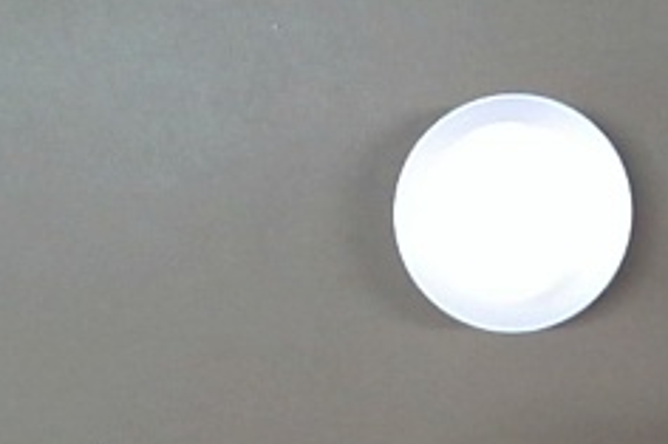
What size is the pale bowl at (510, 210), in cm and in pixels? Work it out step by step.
Physical size ≈ 12.6 cm
Edges: (392, 213), (632, 213)
Size in the image = 632 - 392 = 240 px
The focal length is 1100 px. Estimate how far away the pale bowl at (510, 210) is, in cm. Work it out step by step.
Depth = focal length * physical size / size in the image = 1100 * 12.6 / 240 = 57.8 cm
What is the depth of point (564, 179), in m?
0.579
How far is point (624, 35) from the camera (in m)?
0.580
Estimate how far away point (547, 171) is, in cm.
58.0
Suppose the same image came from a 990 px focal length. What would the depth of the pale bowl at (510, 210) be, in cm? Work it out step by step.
Depth = focal length * physical size / size in the image = 990 * 12.6 / 240 = 52.0 cm
